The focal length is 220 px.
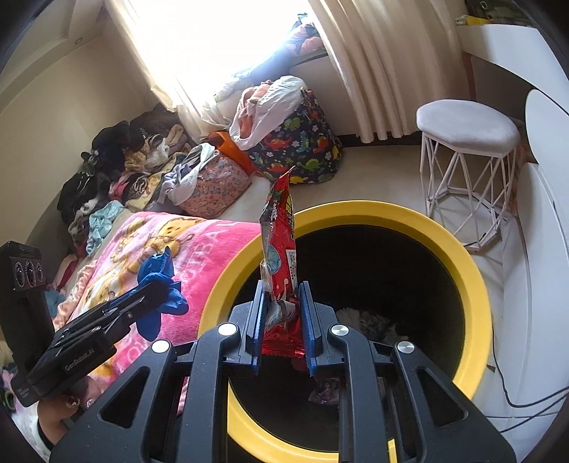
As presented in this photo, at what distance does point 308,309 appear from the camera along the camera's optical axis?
96 millimetres

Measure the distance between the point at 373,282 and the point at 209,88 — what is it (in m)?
1.831

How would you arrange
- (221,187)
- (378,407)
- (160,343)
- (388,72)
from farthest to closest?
1. (221,187)
2. (388,72)
3. (160,343)
4. (378,407)

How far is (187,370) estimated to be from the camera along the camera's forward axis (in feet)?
0.213

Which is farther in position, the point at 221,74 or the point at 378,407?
the point at 221,74

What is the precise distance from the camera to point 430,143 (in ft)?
1.623

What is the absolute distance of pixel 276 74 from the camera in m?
1.086

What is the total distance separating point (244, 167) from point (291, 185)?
0.549 metres

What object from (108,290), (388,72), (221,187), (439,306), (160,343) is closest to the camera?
(160,343)

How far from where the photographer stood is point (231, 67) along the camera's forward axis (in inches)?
56.21

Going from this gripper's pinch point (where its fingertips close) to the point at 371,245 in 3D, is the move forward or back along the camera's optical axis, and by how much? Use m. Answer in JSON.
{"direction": "forward", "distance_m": 0.113}

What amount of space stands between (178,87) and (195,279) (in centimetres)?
171.0

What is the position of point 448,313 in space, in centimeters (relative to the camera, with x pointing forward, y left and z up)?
(15.9, -16.3, -7.9)

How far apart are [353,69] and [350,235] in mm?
1010

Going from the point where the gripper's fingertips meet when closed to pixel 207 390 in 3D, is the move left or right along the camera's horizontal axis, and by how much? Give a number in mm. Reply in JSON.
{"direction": "left", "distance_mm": 23}

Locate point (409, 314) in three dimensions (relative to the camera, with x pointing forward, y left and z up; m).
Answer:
(0.254, -0.175, -0.113)

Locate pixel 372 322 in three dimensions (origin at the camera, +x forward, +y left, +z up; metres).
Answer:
(0.315, -0.146, -0.144)

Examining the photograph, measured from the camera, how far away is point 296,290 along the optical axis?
0.118 meters

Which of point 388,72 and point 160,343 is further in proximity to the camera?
point 388,72

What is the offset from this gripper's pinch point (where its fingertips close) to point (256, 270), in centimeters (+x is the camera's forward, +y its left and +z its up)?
(12.3, 3.3, -0.6)

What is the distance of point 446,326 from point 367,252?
5.17 inches

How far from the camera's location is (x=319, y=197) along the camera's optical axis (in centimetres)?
115.7

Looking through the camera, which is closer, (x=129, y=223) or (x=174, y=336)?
(x=174, y=336)

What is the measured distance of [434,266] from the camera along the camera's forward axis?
18.2 cm

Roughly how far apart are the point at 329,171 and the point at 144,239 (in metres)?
1.002

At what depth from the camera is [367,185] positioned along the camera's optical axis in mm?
1061

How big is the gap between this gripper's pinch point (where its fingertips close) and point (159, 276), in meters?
0.105
